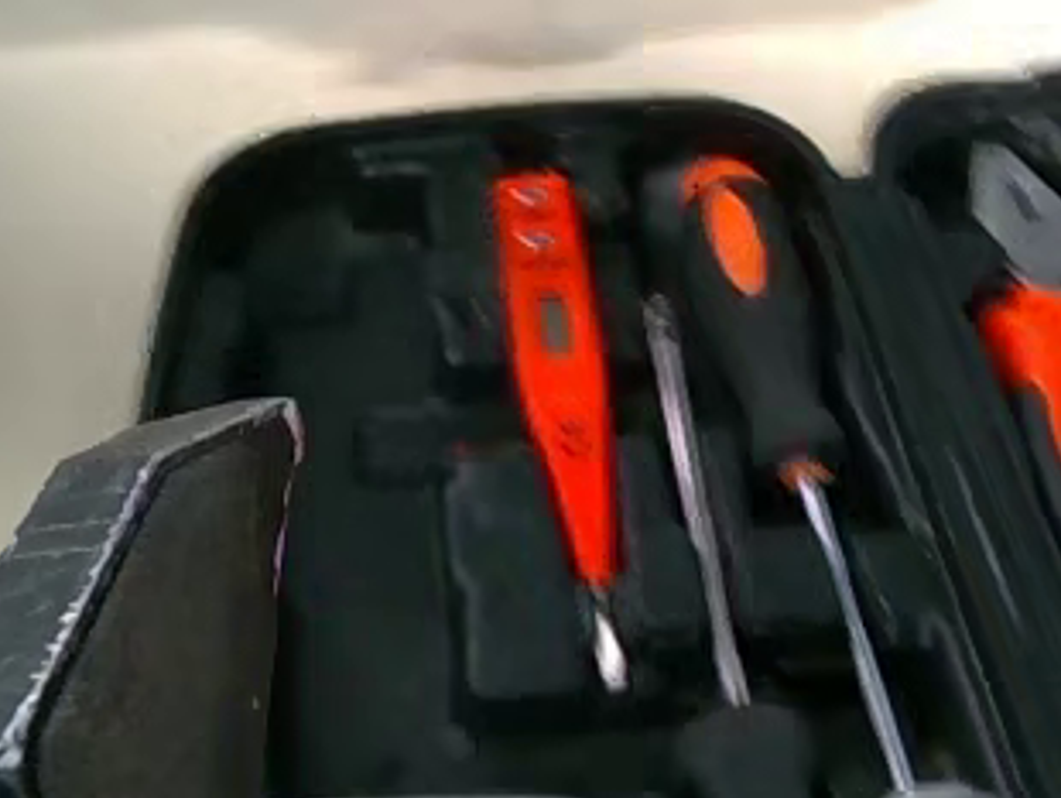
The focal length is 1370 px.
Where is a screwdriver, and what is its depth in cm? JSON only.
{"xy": [556, 340], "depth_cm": 26.6}
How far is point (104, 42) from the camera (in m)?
0.33
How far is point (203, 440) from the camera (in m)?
0.08
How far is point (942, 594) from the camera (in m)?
0.23
